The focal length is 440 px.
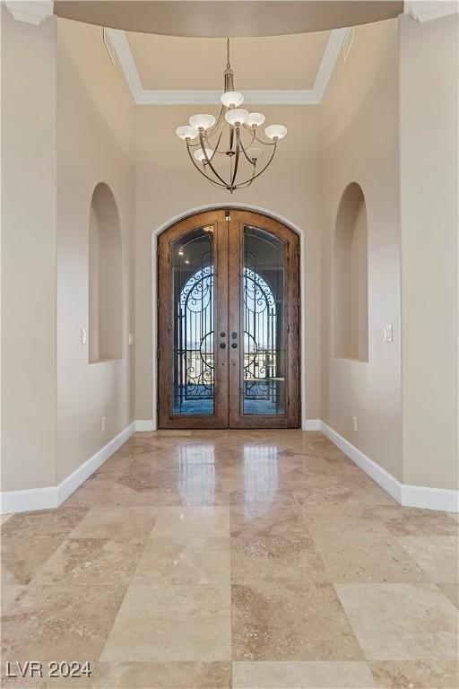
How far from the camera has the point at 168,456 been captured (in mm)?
4125

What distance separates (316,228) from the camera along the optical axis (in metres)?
5.29

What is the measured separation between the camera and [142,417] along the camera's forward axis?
208 inches

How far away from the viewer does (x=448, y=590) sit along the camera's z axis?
1.87 meters

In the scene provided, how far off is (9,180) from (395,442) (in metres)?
3.03

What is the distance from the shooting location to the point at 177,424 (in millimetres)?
5367

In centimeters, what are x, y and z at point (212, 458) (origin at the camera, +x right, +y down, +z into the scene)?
(-15, 104, 403)

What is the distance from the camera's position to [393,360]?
9.98 feet

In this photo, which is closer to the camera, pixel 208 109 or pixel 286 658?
pixel 286 658

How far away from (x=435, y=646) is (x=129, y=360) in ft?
13.2

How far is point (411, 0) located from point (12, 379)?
3.41 meters

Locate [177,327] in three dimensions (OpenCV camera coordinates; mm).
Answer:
(-623, -211, 5352)

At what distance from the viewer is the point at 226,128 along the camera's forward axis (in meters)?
5.19

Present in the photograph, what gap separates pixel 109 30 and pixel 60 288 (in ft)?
8.79

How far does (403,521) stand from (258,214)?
12.7 ft

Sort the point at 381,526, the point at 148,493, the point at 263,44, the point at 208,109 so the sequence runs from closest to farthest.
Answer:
the point at 381,526 → the point at 148,493 → the point at 263,44 → the point at 208,109

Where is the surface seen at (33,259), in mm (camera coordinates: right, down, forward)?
(-1250, -541, 2828)

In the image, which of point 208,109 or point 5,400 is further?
point 208,109

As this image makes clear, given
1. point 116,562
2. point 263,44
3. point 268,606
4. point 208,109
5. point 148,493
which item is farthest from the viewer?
point 208,109

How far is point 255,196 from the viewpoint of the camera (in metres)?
5.27

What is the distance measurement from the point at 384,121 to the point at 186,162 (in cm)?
268

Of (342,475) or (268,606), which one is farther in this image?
(342,475)

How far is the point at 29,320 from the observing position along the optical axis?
9.28 feet
